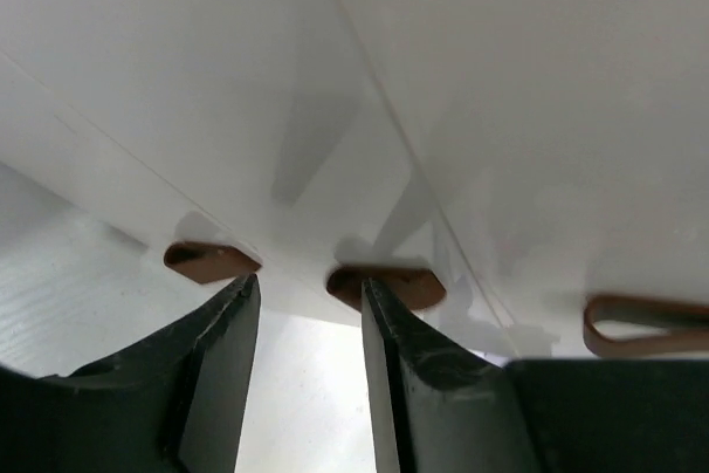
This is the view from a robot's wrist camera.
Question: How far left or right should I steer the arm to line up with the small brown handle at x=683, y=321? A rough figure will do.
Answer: 9 centimetres right, roughly.

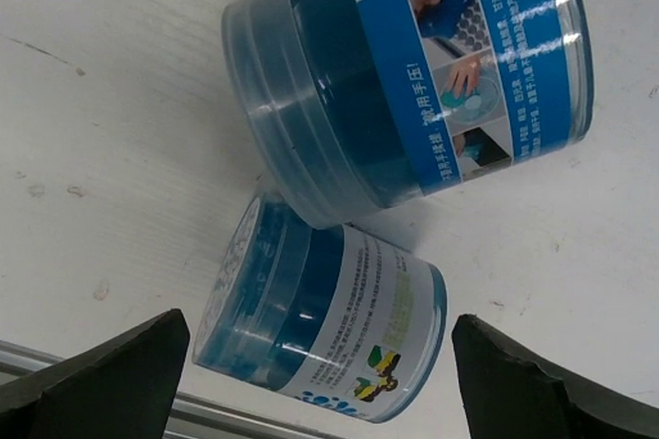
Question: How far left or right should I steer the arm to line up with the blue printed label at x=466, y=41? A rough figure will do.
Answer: 3 centimetres right, roughly.

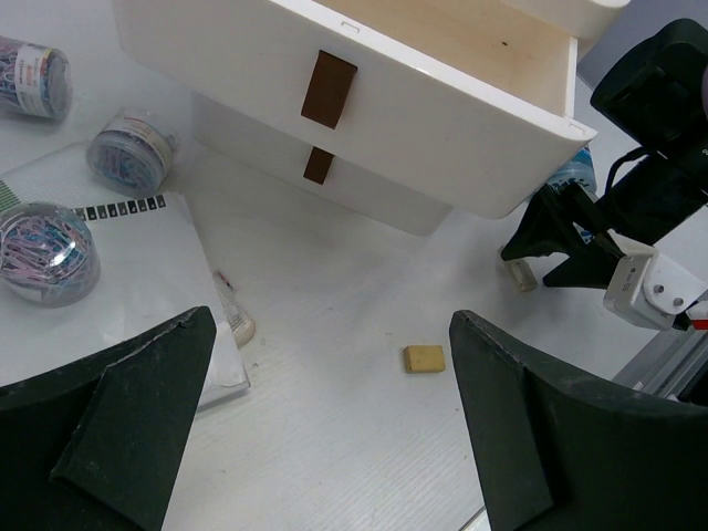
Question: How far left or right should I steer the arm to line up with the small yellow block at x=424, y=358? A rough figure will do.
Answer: 7 centimetres right, roughly.

